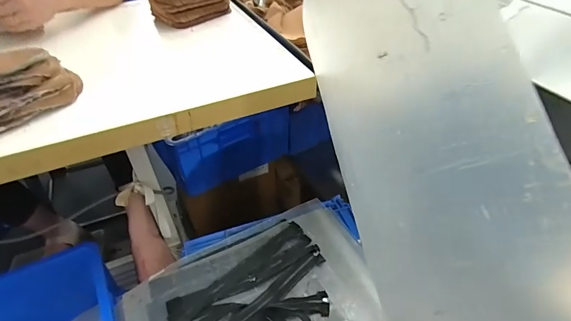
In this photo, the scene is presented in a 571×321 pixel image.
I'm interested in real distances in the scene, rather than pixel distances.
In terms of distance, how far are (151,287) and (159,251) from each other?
180 millimetres

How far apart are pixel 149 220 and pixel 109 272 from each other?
181 mm

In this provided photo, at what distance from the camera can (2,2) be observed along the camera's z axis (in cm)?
66.0

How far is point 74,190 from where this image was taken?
1.527m

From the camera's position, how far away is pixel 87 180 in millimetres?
1593

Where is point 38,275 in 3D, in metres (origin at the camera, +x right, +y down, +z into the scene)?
(-0.527, 0.244, 0.743)

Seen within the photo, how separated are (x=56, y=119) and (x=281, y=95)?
323 mm

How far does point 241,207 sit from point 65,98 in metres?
0.774

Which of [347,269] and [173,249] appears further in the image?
[173,249]

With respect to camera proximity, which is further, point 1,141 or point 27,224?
point 27,224

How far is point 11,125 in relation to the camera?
46.7 cm

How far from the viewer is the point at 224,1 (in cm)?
76.2

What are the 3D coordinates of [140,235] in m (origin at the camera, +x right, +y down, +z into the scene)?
(-0.336, 0.174, 0.808)

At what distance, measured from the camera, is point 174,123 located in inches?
19.60

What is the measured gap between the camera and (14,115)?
468mm

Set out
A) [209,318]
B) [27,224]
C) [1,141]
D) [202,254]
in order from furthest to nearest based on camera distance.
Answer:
1. [27,224]
2. [202,254]
3. [209,318]
4. [1,141]

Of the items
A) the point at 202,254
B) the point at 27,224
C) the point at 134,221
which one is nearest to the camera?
the point at 202,254

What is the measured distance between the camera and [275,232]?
729mm

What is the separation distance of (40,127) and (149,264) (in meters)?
0.436

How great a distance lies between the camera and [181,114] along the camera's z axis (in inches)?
19.50

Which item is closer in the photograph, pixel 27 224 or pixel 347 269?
pixel 347 269

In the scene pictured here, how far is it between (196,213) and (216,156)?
29.2 centimetres

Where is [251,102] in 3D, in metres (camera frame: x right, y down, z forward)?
(-0.053, -0.087, 0.533)
